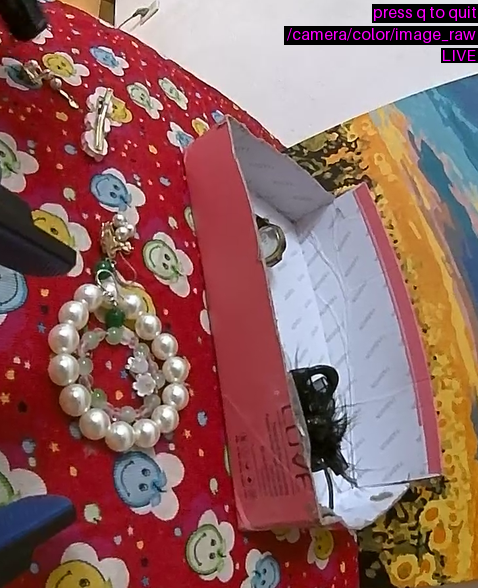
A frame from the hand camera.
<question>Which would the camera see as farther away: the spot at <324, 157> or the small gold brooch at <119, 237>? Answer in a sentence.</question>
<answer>Of the spot at <324, 157> and the small gold brooch at <119, 237>, the one farther from the camera is the spot at <324, 157>.</answer>
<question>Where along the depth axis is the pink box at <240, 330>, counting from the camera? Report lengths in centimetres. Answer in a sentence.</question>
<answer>The pink box at <240, 330> is at a depth of 22.7 cm.</answer>
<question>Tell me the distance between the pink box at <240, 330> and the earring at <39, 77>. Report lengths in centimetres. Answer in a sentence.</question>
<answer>As the crow flies, the pink box at <240, 330> to the earring at <39, 77> is 21.4 cm.</answer>
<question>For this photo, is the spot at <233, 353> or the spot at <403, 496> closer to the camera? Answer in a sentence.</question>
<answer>Of the spot at <233, 353> and the spot at <403, 496>, nearest the camera position is the spot at <233, 353>.</answer>
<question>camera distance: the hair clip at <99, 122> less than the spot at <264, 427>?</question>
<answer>no</answer>
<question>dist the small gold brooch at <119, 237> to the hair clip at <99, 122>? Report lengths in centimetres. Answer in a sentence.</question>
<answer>The real-world distance between the small gold brooch at <119, 237> and the hair clip at <99, 122> is approximately 9.2 cm.</answer>
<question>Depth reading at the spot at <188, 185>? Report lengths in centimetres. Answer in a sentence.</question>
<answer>The image puts the spot at <188, 185> at a depth of 29.5 cm.</answer>
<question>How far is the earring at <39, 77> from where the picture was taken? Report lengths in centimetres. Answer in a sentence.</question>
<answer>Along the camera's viewing axis, the earring at <39, 77> is 22.0 cm out.</answer>
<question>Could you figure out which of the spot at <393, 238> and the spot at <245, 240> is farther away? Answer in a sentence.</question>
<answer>As for the spot at <393, 238> and the spot at <245, 240>, the farther away is the spot at <393, 238>.</answer>
